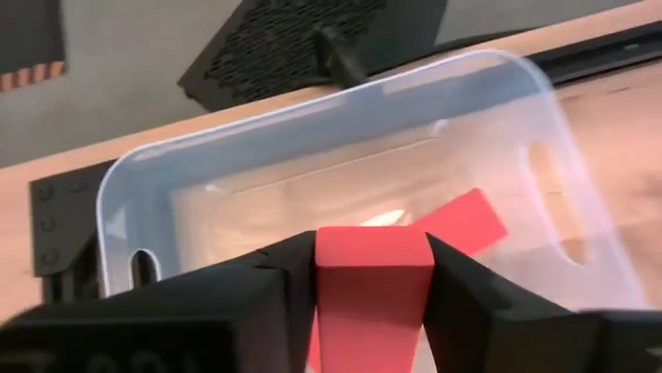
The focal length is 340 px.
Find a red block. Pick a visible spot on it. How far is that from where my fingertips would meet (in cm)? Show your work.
Where the fingertips would meet: at (365, 248), depth ≈ 11.0 cm
Red block: at (373, 259), depth ≈ 8.4 cm
Forward = object depth − fingertip depth = 8.4 − 11.0 = -2.6 cm
Right of the fingertips ≈ 0.0 cm
Down from the fingertips ≈ -0.2 cm
Total distance = √(forward² + right² + down²) = √((-2.6)² + 0.0² + (-0.2)²) = 2.6 cm
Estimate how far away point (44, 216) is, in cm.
20.5
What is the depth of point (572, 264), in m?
0.198
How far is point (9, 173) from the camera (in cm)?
23.9
